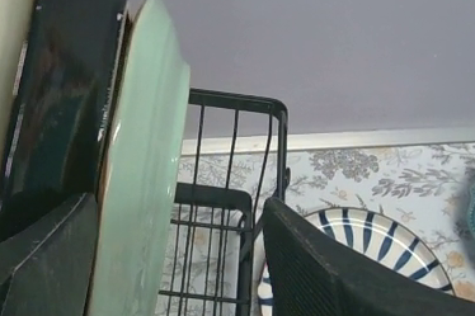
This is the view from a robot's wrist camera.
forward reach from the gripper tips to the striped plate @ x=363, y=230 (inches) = 8
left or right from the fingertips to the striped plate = right
